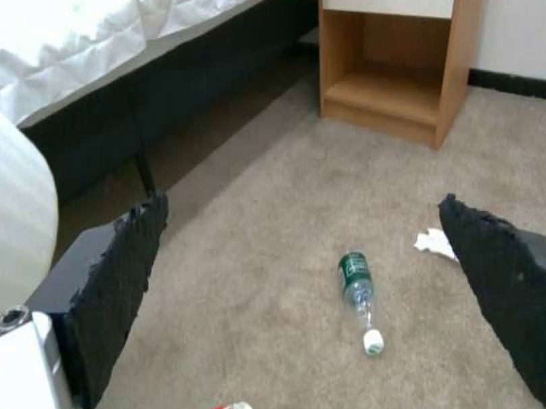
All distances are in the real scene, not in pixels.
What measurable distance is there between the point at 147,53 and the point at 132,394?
49.1 cm

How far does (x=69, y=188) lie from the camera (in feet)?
2.075

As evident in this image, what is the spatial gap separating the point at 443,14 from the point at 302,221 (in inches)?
19.90

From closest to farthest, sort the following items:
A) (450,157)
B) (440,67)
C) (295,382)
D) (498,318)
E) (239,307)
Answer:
(498,318)
(295,382)
(239,307)
(450,157)
(440,67)

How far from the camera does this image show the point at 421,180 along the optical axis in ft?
2.796

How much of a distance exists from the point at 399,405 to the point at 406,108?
675mm

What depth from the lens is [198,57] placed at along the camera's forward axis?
0.803 meters

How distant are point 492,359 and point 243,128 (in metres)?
0.870

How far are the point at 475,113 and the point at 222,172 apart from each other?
0.806 metres

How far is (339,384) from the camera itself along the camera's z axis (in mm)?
545

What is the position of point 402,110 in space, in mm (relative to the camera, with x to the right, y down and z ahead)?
(384, -210, 969)

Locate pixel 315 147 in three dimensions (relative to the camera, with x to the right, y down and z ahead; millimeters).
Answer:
(134, -133, 1021)

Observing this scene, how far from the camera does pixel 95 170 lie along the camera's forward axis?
0.665m

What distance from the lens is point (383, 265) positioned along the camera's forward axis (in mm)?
691

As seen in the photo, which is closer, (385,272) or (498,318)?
(498,318)

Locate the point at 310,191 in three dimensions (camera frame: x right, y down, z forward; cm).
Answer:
(10.1, -2.7, 88.2)

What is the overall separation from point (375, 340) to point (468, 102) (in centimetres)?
82.4

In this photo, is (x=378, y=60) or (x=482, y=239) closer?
(x=482, y=239)

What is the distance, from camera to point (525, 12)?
0.981m

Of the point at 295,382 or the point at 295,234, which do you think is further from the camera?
the point at 295,234

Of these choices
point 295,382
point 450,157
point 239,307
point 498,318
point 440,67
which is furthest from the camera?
point 440,67

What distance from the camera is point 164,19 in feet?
2.144

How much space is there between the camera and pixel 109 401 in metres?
0.578
